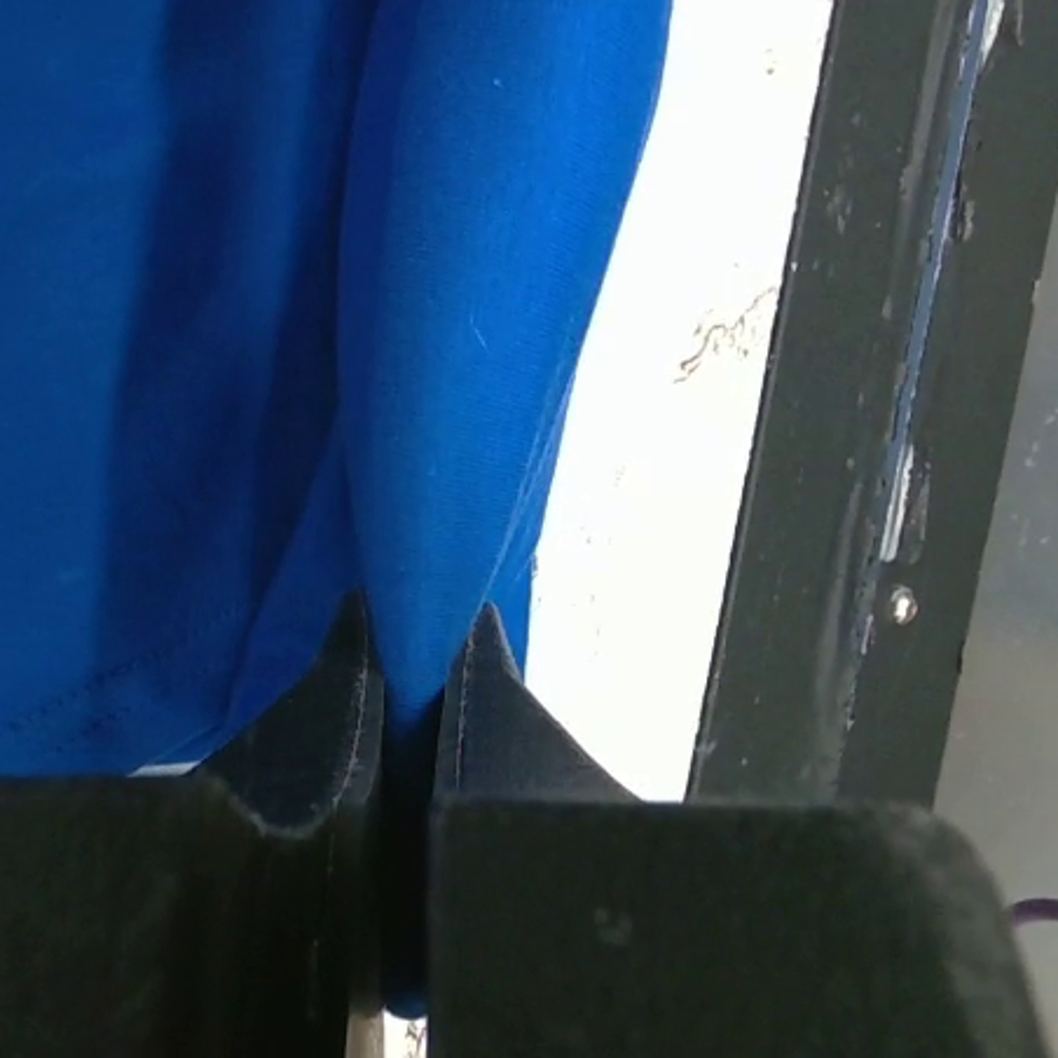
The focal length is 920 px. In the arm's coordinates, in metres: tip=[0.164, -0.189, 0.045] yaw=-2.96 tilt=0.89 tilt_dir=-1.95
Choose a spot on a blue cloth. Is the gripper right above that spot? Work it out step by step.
Blue cloth: at (160, 268)
Going straight down, the gripper lands at: (336, 579)
Gap right in the image ≈ -0.031 m
Gap up in the image ≈ 0.059 m
Image right, in the arm's axes = (cos(yaw), sin(yaw)) = (cos(-2.96), sin(-2.96)) = (-0.984, -0.181)
Image up, in the arm's axes = (-sin(yaw), cos(yaw)) = (0.181, -0.984)
Move = gap right × image right + gap up × image up = -0.031 × (-0.984, -0.181) + 0.059 × (0.181, -0.984) = (0.041, -0.052) m
Target = tip + move = (0.164, -0.189) + (0.041, -0.052) = (0.205, -0.241) m
Distance to move = √(0.041² + (-0.052)²) = 0.066 m
Lined up (within 0.02 m)? 0.066 ≥ 0.02, so no
